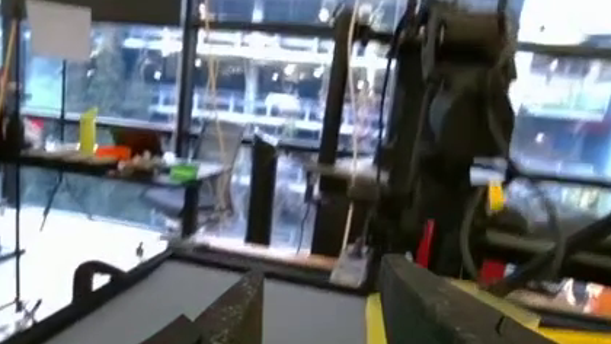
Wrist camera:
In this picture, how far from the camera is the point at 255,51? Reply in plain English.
The distance between the lens and the point at 255,51 is 3431 mm.
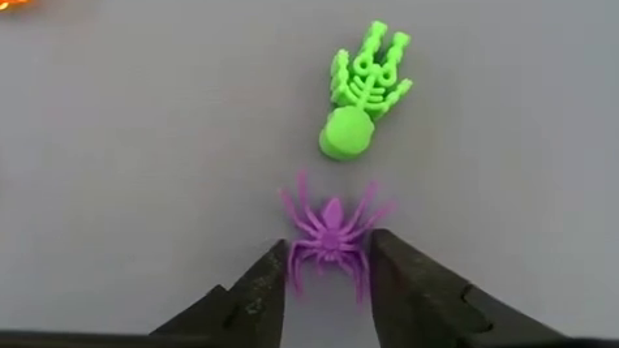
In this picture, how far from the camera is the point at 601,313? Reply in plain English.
The distance between the lens and the point at 601,313 is 118 mm.
